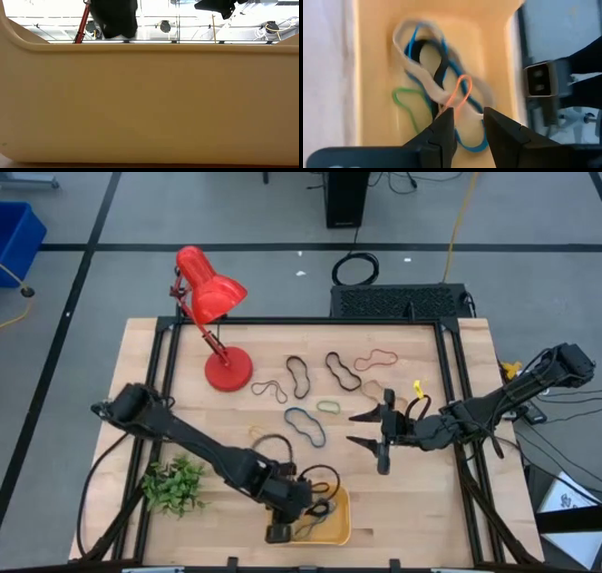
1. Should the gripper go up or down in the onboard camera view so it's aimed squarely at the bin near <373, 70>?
up
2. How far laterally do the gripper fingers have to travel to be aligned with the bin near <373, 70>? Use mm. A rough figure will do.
left by 102 mm
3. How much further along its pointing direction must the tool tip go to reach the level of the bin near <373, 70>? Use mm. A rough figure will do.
approximately 71 mm
